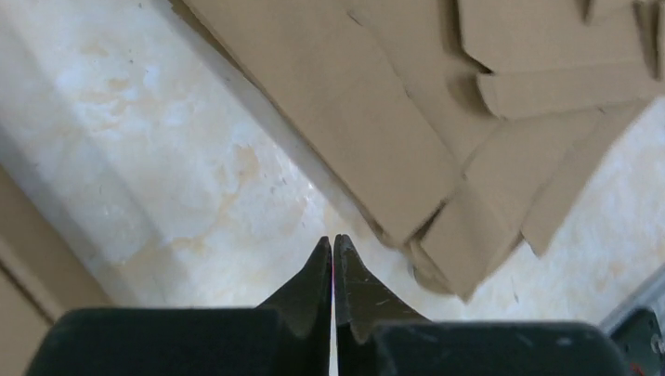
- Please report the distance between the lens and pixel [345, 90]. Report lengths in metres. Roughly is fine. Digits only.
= 0.21
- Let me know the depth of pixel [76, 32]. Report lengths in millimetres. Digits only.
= 192
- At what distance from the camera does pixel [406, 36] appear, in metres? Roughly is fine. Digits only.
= 0.23
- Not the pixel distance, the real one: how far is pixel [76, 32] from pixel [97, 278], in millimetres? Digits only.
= 122
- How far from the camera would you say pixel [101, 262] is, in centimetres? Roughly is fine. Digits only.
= 20
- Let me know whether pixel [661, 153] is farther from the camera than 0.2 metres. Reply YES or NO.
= YES
